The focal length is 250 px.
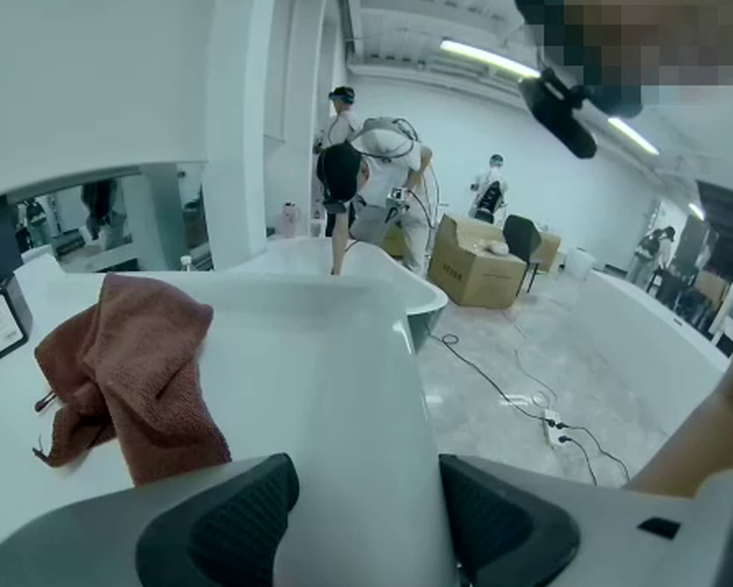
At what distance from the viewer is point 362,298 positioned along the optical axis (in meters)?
0.171

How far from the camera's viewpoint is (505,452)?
32.67 inches

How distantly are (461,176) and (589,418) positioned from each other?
369.4cm

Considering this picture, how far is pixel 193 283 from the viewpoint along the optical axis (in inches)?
7.91

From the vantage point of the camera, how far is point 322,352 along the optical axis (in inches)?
5.78

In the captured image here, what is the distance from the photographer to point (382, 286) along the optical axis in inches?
6.91

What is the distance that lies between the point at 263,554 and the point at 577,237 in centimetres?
559.5

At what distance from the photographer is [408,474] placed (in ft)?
0.243

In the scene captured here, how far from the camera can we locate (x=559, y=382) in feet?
4.137

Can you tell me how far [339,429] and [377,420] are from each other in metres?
0.018

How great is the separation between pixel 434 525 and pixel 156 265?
4.860 ft

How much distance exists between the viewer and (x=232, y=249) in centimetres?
102.9

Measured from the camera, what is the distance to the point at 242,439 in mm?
101

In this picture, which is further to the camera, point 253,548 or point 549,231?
point 549,231

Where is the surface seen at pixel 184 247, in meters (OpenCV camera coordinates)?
(-0.956, -0.278, 1.166)

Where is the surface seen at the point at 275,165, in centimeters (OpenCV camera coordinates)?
(-65.7, -96.2, 173.1)

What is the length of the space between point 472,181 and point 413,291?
146.52 inches

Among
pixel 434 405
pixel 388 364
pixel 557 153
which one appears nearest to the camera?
pixel 388 364

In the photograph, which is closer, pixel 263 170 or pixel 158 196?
pixel 158 196

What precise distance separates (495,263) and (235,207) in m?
1.868

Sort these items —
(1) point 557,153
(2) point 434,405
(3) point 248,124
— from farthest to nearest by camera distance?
(1) point 557,153 > (2) point 434,405 > (3) point 248,124

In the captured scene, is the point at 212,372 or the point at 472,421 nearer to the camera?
the point at 212,372

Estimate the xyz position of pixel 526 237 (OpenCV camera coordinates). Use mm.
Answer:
(1475, -564, 2114)
